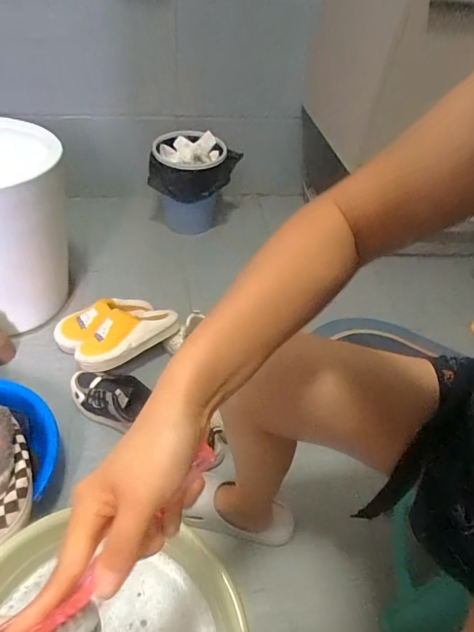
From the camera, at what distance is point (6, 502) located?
59.5cm

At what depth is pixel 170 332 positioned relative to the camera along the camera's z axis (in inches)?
37.48

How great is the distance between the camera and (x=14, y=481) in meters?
0.63

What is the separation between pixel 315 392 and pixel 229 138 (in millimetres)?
1033

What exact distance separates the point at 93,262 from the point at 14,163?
34.1cm

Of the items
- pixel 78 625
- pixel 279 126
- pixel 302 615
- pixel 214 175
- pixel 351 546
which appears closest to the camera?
pixel 78 625

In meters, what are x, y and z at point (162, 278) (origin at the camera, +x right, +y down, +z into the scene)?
(-0.267, -0.127, 1.467)

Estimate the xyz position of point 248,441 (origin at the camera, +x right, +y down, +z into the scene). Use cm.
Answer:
(1.4, 15.2, 48.1)

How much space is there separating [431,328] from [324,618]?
2.568 ft

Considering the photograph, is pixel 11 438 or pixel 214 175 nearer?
pixel 11 438

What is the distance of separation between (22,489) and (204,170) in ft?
3.10

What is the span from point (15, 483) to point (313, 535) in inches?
21.20

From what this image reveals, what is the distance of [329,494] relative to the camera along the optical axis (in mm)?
771

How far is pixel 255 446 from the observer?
0.49 m

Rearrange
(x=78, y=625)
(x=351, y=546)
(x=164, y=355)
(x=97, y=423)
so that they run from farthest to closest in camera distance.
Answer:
(x=164, y=355) → (x=97, y=423) → (x=351, y=546) → (x=78, y=625)

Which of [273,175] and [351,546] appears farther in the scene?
[273,175]

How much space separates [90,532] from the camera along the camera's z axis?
224 mm

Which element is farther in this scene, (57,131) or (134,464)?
(57,131)

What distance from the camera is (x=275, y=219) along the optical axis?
166.0cm

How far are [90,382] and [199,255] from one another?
2.458ft

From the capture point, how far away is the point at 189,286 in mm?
1562

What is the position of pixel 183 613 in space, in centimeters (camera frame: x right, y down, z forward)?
(-7.9, 44.4, 55.9)

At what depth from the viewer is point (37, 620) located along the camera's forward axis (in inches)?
7.86
